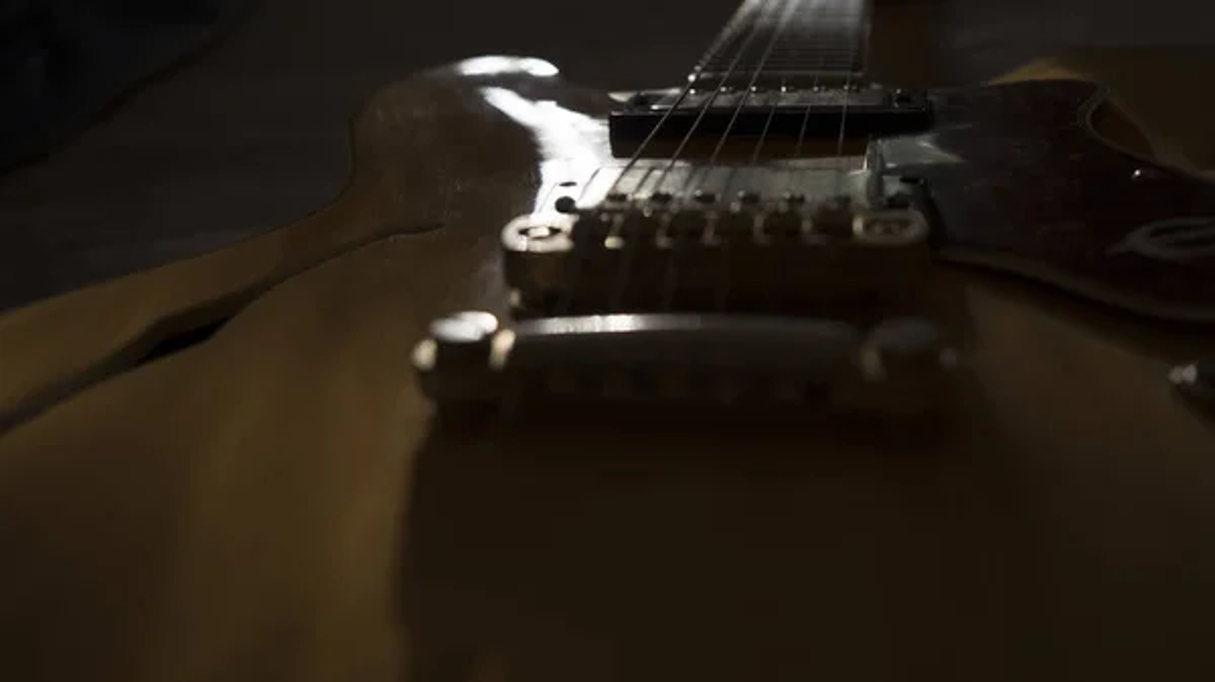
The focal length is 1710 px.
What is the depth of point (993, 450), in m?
0.313
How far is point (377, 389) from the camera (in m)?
0.338
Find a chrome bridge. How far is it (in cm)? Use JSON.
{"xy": [689, 361], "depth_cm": 31.7}
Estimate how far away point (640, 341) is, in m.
0.317
